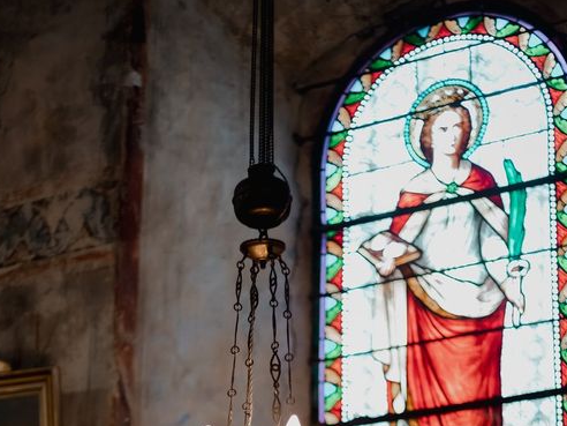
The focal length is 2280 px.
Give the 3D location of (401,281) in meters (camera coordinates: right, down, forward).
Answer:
(0.53, 0.31, 10.25)

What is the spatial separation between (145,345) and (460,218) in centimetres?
160

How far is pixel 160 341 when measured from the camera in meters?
9.67

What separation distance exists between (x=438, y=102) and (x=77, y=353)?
7.10 feet

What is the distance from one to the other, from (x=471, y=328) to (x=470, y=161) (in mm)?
847

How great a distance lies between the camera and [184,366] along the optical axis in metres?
9.73

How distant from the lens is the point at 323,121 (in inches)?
432

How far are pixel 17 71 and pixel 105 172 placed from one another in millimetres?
884

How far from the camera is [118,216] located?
32.1 ft

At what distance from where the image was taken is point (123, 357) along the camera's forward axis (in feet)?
31.1

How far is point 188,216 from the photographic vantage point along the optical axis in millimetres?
10078

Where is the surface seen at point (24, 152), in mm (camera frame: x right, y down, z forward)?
(-1171, -271, 10288)

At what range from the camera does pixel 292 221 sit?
10638 millimetres

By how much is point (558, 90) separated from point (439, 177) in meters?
0.67

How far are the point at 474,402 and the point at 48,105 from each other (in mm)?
2341

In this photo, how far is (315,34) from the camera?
433 inches

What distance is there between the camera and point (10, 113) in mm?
10429

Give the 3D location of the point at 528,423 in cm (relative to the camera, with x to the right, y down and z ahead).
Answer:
(102, 88, 952)
